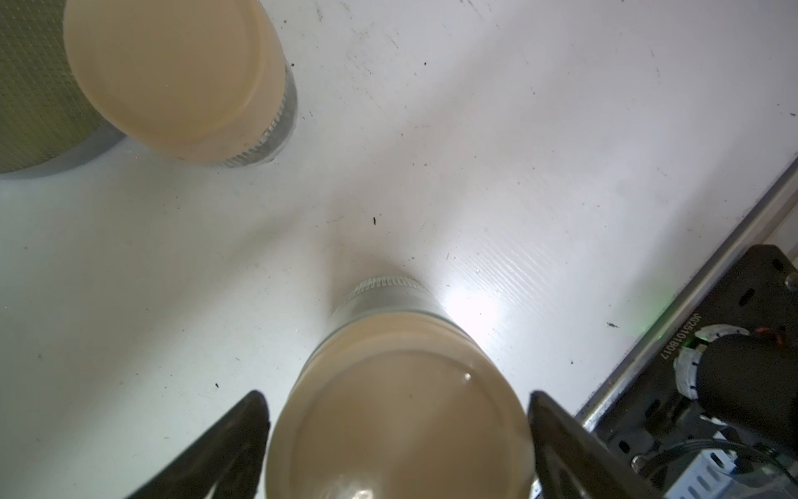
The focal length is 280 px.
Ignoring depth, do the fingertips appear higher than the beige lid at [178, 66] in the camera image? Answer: no
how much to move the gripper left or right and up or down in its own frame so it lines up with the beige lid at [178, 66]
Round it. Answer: 4 in to the left, then 4 in up
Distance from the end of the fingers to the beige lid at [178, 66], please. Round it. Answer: 6 in
